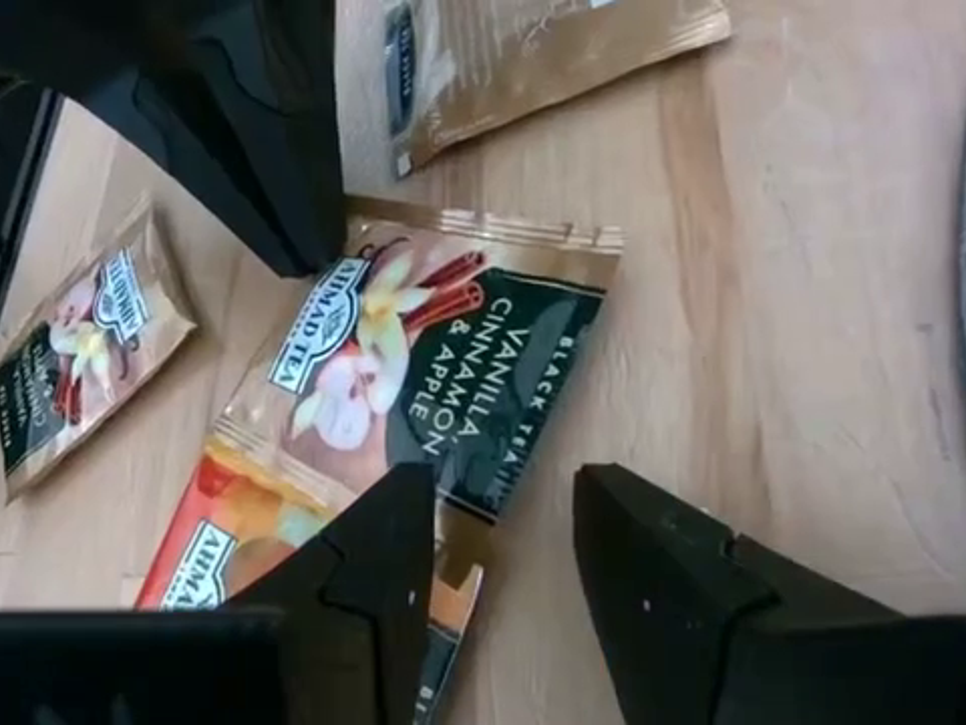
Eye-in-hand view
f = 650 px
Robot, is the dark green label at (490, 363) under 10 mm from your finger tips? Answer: no
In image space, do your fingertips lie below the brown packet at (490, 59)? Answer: yes
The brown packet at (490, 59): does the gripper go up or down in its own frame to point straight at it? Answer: up
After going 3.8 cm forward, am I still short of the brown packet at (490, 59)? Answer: yes
